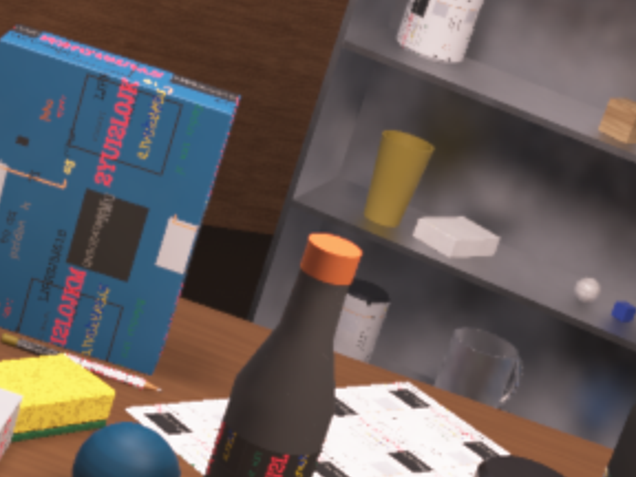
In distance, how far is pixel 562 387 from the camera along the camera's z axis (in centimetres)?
233.1

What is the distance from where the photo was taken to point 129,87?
127.5cm

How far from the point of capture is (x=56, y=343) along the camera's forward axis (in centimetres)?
133.6

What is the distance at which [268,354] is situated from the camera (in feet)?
3.310

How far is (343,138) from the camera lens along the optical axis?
7.639 ft

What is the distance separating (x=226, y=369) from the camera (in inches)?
54.86

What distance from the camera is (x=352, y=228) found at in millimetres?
2204
